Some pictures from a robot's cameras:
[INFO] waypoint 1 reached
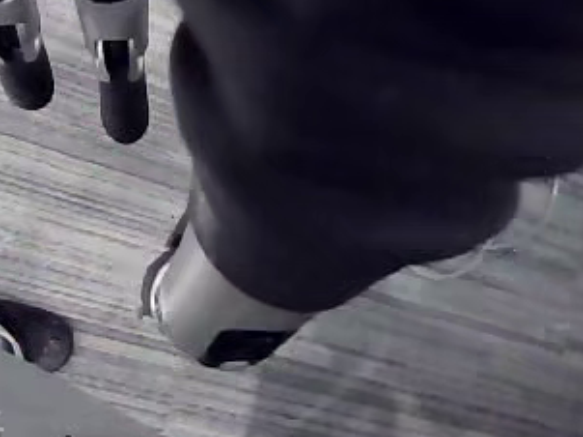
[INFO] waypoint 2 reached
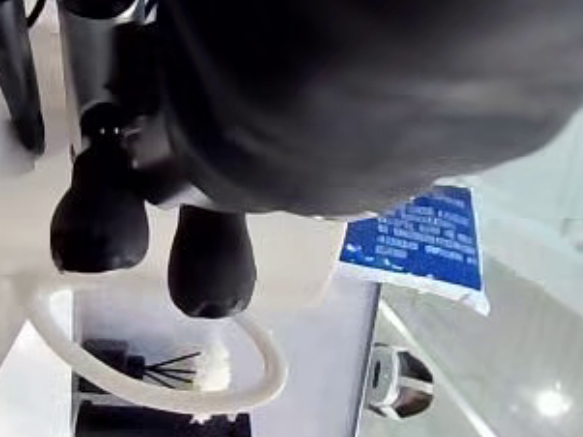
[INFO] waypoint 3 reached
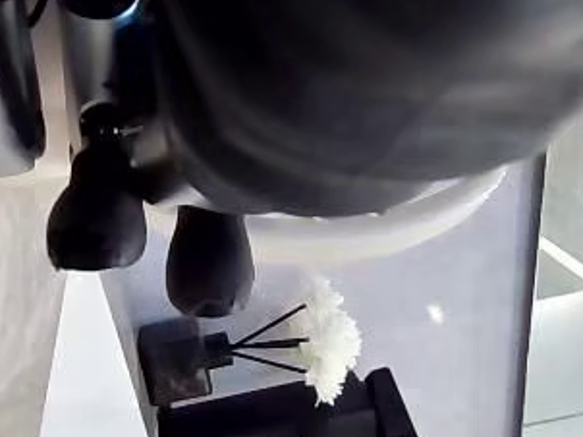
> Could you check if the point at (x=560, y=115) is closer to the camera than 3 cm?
no
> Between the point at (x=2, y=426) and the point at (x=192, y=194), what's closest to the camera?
point at (x=192, y=194)
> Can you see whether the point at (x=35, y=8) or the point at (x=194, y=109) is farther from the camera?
point at (x=35, y=8)
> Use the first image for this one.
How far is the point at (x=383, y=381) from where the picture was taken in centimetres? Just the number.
69.4
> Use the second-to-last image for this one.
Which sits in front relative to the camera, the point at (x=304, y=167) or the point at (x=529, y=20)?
point at (x=529, y=20)
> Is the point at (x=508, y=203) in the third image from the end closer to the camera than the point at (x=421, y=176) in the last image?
no
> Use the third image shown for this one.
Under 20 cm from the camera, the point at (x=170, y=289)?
yes
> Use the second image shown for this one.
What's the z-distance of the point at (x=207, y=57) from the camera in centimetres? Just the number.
6.8
